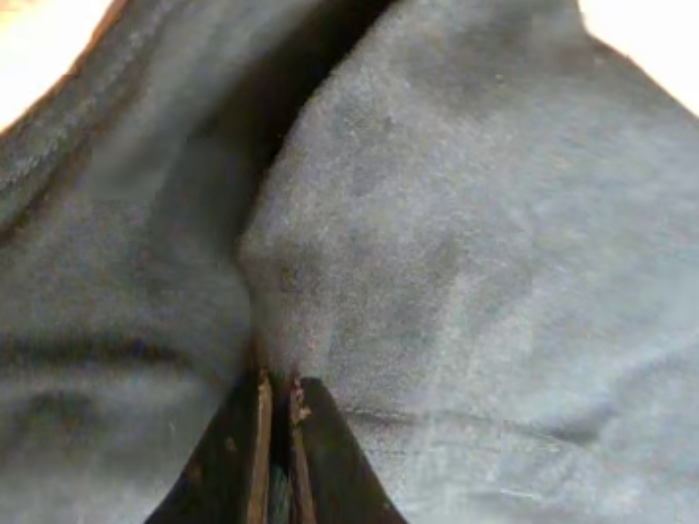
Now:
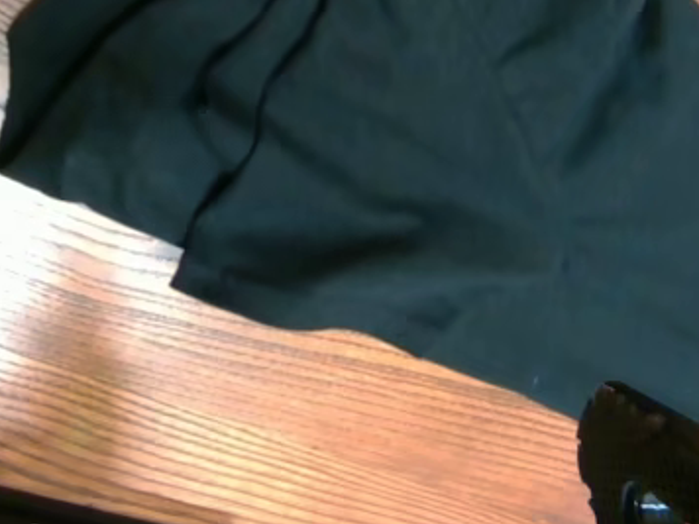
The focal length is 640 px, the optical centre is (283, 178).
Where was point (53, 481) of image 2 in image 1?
out of view
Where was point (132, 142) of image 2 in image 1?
out of view
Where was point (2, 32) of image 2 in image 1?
out of view
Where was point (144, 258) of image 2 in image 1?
out of view
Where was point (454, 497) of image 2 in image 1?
out of view
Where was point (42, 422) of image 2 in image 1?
out of view
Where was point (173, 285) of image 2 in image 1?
out of view
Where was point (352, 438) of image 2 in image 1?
out of view
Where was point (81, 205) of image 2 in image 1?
out of view
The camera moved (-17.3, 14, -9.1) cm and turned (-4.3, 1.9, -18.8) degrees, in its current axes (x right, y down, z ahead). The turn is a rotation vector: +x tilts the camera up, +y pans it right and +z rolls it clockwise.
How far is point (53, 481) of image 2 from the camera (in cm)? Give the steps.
Same point in image 1: out of view, so can't triangulate
Depth by eye: about 33.0 cm
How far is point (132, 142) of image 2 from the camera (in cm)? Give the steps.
Same point in image 1: out of view, so can't triangulate
Depth by eye: about 24.3 cm
